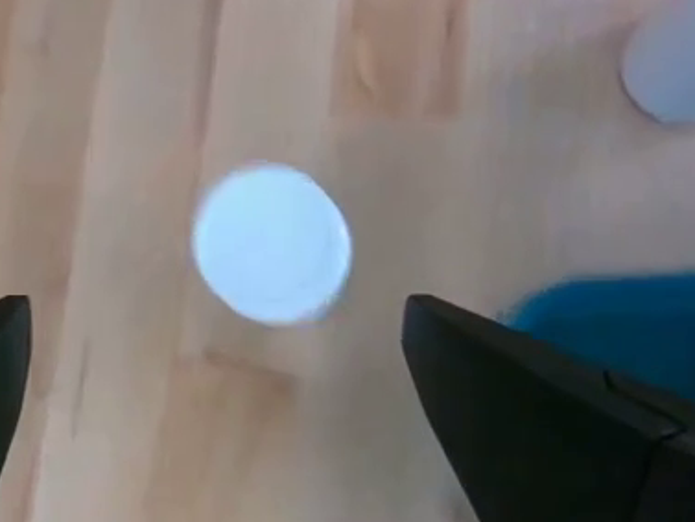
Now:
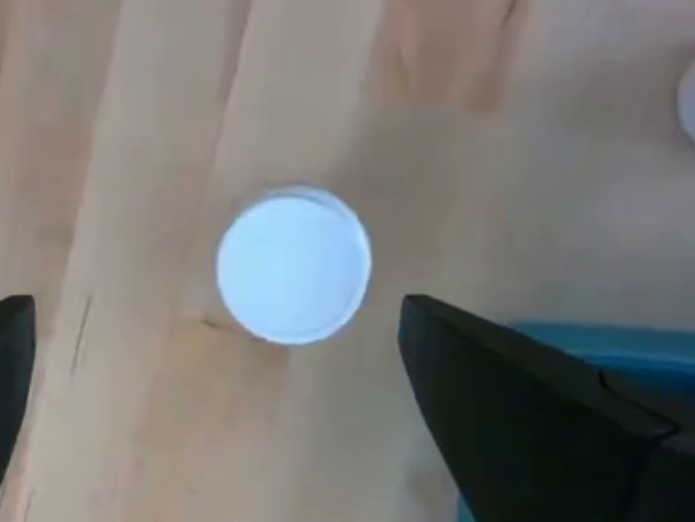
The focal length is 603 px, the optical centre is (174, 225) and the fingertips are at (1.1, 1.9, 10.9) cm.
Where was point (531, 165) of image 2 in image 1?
[500, 158]
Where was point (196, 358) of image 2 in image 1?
[202, 397]
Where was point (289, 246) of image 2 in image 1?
[266, 229]
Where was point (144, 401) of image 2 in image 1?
[151, 451]
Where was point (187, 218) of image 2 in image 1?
[177, 255]
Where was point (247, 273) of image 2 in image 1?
[231, 262]
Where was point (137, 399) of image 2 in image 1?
[143, 450]
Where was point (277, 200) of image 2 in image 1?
[249, 176]
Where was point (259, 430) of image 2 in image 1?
[276, 469]
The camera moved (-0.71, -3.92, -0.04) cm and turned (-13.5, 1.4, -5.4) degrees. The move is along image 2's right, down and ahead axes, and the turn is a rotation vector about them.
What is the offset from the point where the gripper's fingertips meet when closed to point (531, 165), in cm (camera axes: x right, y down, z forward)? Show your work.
Same point in image 1: (500, 158)
Lens distortion: small
Without the rotation = (500, 158) rotated by (13.5, -1.4, 5.4) degrees = (509, 42)
Disparity in y = 42 − 165 = -123 px
Pixels from centre = 42 − 225 = -183 px
Depth = (focal length × move down − pixels from centre × move ahead) / disparity = (603 × (-3.92) − (-183) × (-0.04)) / (-123) = (-2363.76 − 7.32) / (-123) = -2371.08 / (-123) = 19.3 cm
Right of the camera ≈ 11.6 cm
Down from the camera ≈ -2.0 cm
Offset = (right, down, depth) − fingertips = (11.6, -2.0, 19.3) − (1.1, 1.9, 10.9) = (10.5, -3.9, 8.4) cm
Would the fingertips close on that exact spot? no
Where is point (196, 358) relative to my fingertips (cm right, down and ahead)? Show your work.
Same point in image 1: (202, 397)
Lens distortion: small
Without the rotation = (202, 397) rotated by (13.5, -1.4, 5.4) degrees = (177, 252)
Disparity in y = 252 − 358 = -106 px
Pixels from centre = 252 − 225 = 27 px
Depth = (focal length × move down − pixels from centre × move ahead) / disparity = (603 × (-3.92) − 27 × (-0.04)) / (-106) = (-2363.76 − (-1.08)) / (-106) = -2362.68 / (-106) = 22.3 cm
Right of the camera = (x − centre x) × depth / focal length = (196 − 174) × 22.3 / 603 = 0.8 cm
Down from the camera = (y − centre y) × depth / focal length = (358 − 225) × 22.3 / 603 = 4.9 cm
Offset = (right, down, depth) − fingertips = (0.8, 4.9, 22.3) − (1.1, 1.9, 10.9) = (-0.3, 3.0, 11.4) cm
Would the fingertips close on that exact spot? no
